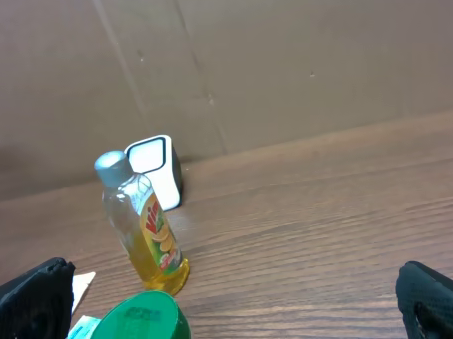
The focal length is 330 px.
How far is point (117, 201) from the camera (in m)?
0.311
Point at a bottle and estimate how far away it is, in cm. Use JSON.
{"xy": [136, 214], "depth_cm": 31.5}
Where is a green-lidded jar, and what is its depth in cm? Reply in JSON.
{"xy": [147, 317], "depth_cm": 22.7}
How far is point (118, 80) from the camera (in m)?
0.619
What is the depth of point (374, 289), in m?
0.290
